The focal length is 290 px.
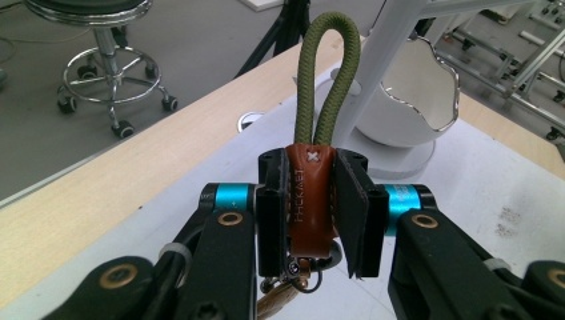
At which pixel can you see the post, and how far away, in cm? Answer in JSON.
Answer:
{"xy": [389, 46], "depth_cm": 15.5}

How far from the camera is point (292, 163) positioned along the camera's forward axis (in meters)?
0.098

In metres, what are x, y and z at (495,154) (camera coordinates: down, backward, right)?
(-0.008, -0.399, 0.295)

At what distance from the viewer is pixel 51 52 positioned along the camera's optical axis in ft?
3.980

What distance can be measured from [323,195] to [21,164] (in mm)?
1148

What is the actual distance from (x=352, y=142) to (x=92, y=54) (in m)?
1.175

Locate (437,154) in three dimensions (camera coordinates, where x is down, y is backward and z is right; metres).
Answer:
(-0.008, -0.372, 0.200)

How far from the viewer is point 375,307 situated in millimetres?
237

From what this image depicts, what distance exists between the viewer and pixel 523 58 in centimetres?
225.7

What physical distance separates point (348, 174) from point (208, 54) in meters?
1.518

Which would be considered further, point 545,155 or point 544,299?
point 545,155

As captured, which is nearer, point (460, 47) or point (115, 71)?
point (115, 71)

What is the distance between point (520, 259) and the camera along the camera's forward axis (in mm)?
299

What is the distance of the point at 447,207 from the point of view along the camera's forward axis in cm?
32.1

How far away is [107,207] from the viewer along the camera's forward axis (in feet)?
0.849

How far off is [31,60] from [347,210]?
61.16 inches

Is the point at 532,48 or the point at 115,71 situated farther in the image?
the point at 532,48

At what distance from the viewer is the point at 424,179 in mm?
338
